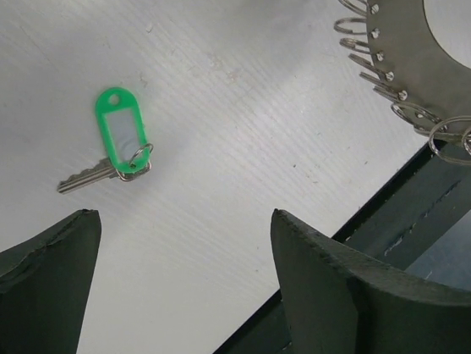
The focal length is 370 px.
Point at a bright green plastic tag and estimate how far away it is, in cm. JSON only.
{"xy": [118, 117], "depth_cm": 19.5}
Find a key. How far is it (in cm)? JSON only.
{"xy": [104, 170], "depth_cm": 20.8}
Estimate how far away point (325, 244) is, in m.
0.10
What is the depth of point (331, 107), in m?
0.25
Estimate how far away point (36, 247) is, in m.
0.10
